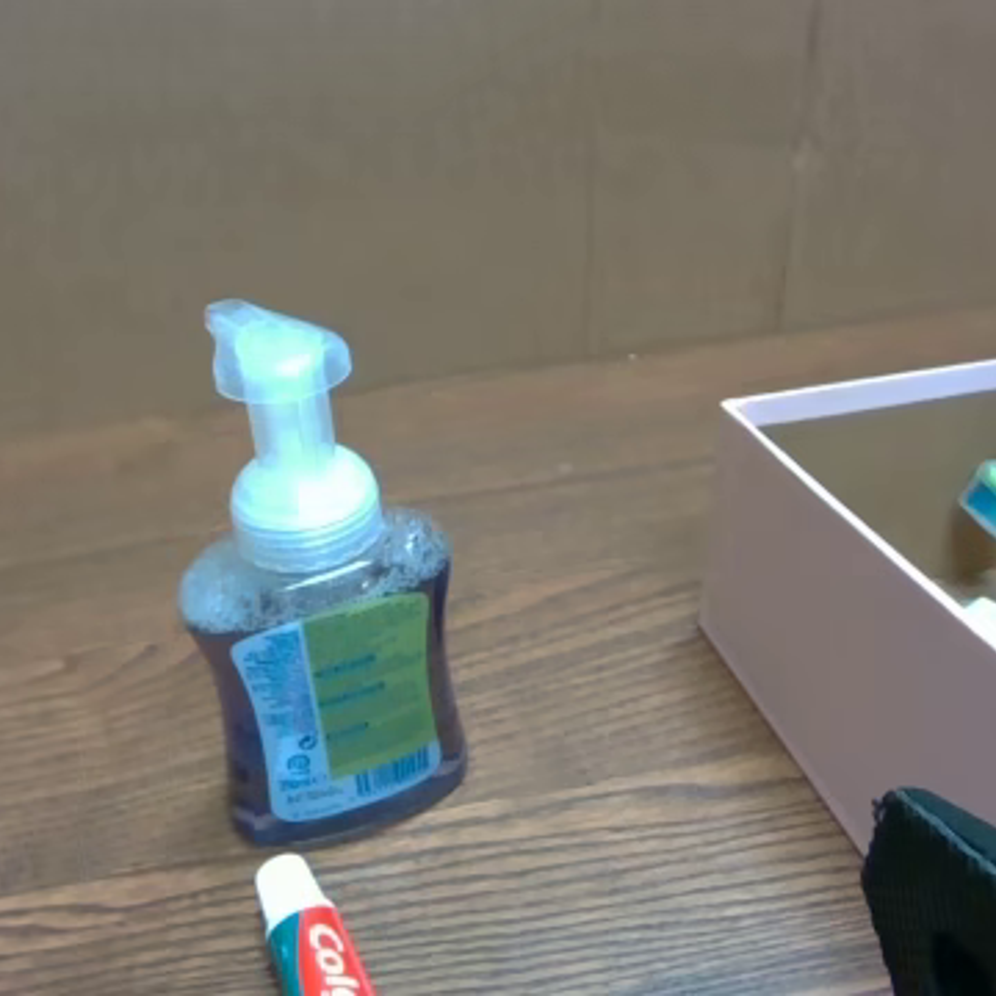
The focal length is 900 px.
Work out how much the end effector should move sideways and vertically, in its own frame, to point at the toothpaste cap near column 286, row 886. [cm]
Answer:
4.3 cm left, 14.5 cm down
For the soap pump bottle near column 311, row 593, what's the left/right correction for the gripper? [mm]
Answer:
34 mm left
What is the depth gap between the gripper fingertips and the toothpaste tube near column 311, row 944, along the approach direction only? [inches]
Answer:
3.7 in
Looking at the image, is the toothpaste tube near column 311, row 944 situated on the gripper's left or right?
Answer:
left
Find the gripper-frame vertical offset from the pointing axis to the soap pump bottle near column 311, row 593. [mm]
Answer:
62 mm down
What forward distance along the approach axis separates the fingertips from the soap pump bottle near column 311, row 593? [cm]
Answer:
14.4 cm
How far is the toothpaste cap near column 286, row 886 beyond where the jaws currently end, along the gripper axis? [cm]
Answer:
11.6 cm
